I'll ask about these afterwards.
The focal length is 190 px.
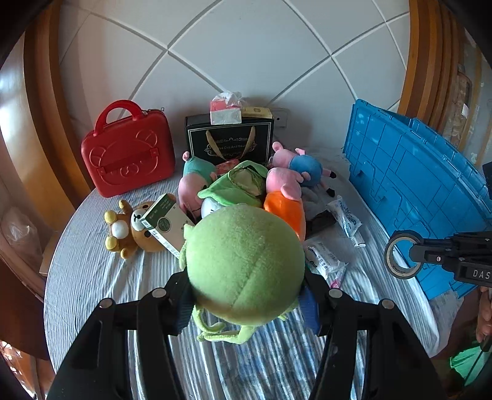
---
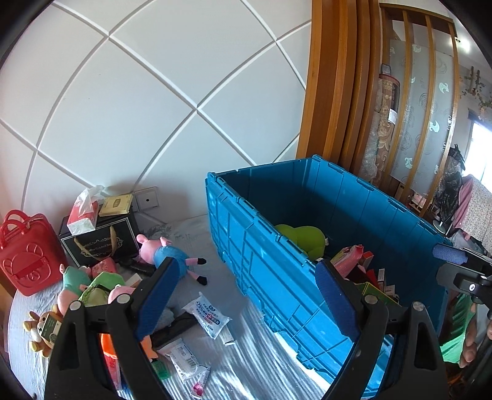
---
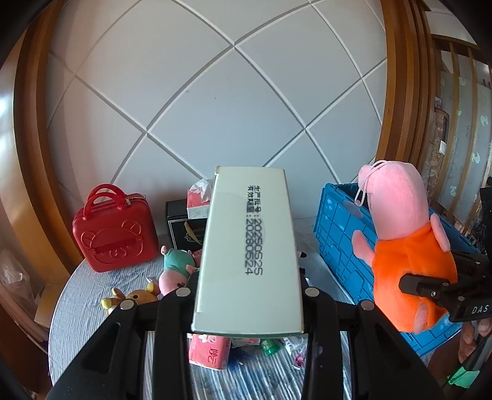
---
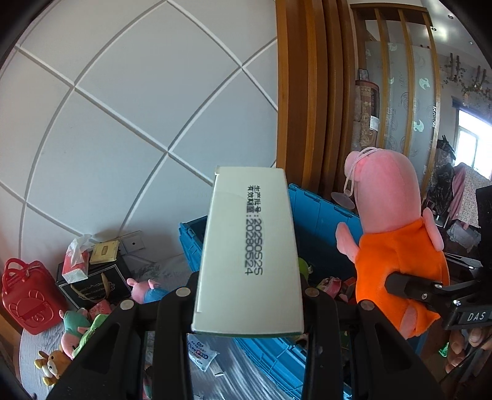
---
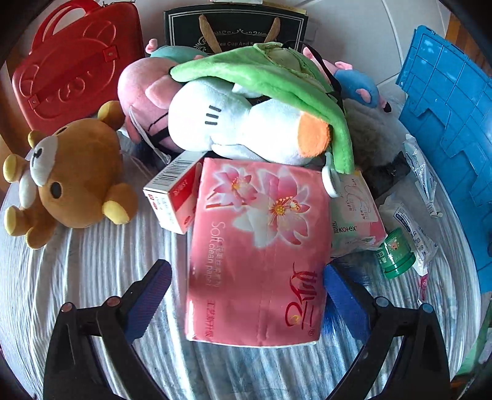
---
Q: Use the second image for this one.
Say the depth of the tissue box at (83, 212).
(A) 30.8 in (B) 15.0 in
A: B
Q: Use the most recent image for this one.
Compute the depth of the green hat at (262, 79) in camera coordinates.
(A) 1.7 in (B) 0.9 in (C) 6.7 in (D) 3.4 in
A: D
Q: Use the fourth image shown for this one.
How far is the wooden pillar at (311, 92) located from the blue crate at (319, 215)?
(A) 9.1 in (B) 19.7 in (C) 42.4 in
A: B
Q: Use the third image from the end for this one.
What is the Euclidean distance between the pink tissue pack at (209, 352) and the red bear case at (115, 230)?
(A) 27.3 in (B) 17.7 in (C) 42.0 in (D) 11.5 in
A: B
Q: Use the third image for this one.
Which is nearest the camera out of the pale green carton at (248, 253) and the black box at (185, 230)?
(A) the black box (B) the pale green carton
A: B
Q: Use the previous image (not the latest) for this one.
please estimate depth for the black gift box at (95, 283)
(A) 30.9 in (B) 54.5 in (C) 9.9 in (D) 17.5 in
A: D
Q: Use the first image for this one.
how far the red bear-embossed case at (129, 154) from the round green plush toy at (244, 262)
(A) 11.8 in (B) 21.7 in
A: B
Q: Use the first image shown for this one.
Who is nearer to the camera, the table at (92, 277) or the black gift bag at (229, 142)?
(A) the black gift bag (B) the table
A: B
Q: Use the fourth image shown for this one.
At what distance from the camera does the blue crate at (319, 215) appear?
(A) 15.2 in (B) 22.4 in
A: B
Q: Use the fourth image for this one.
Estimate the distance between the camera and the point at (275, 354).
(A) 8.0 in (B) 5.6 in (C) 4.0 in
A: A
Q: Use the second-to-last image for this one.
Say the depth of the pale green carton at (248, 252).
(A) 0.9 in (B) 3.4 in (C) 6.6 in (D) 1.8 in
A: B
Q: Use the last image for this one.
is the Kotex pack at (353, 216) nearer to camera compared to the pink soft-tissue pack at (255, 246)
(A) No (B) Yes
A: A
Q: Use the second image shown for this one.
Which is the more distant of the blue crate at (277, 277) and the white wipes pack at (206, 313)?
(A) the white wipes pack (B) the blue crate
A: A
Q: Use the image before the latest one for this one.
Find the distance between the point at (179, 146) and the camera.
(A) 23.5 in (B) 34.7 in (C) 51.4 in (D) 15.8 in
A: A
